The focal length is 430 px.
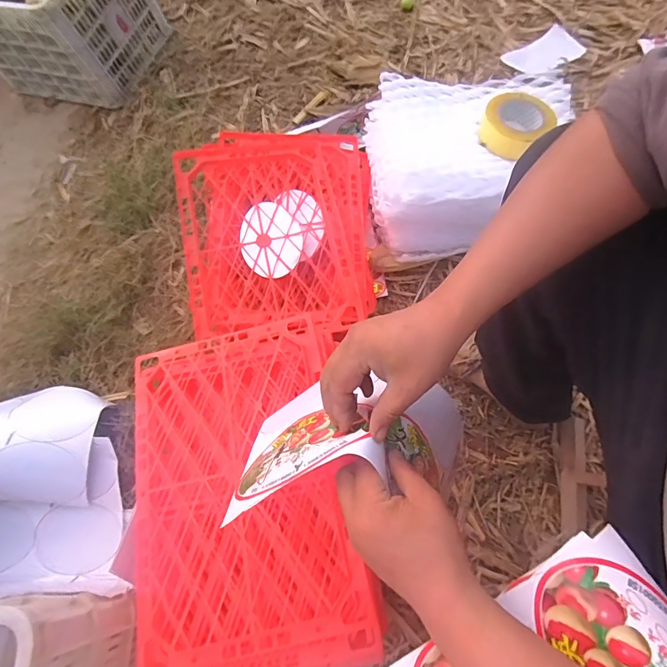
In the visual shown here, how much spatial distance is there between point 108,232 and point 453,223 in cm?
72.1

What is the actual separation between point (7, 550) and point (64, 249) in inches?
24.12

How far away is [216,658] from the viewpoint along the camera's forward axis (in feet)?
1.62

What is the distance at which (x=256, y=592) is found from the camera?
53.1 cm

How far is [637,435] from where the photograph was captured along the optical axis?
366 millimetres

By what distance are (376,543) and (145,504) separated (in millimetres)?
386

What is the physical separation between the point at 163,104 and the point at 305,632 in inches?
44.42

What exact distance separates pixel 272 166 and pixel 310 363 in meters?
0.46

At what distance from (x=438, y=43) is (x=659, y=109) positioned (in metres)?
1.05

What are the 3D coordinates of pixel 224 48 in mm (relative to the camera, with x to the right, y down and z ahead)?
(-290, -757, 1130)

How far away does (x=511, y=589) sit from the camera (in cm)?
35.2

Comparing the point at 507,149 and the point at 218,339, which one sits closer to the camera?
the point at 218,339

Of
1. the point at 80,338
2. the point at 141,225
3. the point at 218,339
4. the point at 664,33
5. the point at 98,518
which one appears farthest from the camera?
the point at 664,33

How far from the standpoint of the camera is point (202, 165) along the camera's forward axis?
2.682ft

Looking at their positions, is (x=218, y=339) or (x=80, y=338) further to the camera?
(x=80, y=338)

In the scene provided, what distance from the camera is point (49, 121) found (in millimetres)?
1150

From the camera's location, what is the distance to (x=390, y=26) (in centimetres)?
115.0

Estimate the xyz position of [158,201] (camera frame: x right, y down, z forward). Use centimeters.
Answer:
(-38.7, -29.4, 94.3)

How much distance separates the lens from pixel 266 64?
1.11 meters

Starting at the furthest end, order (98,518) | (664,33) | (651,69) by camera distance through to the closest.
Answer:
(664,33), (98,518), (651,69)

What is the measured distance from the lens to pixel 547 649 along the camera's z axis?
296 mm

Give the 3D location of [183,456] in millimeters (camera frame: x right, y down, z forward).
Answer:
(-209, 173, 595)

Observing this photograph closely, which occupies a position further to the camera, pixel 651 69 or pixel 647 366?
pixel 647 366
